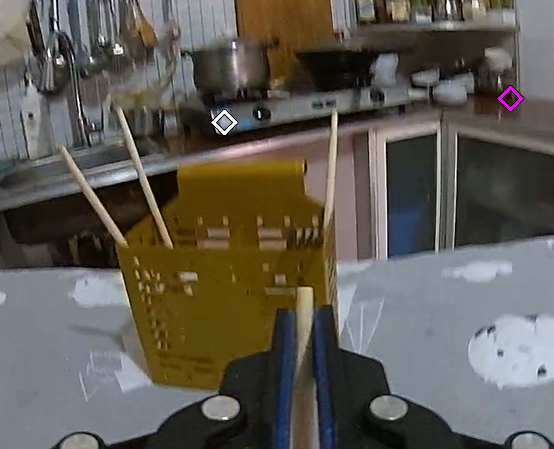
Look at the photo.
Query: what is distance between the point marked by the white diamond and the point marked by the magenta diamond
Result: around 1.2 m
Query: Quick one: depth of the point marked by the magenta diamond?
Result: around 1.6 m
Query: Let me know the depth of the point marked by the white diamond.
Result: around 1.2 m
